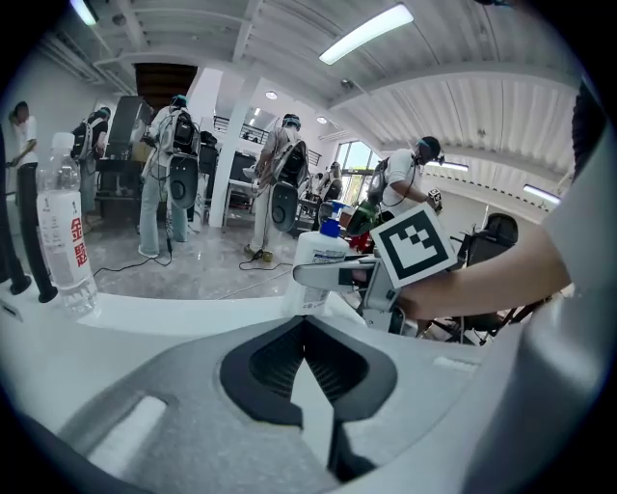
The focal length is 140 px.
Find the distance between the pump bottle seen at column 323, row 252 and the camera.
roughly 0.7 feet
How far does the camera sit from the spot at column 201, row 169?
roughly 6.2 feet
depth check: the spot at column 264, row 287 vs the spot at column 386, row 143, which is farther
the spot at column 386, row 143
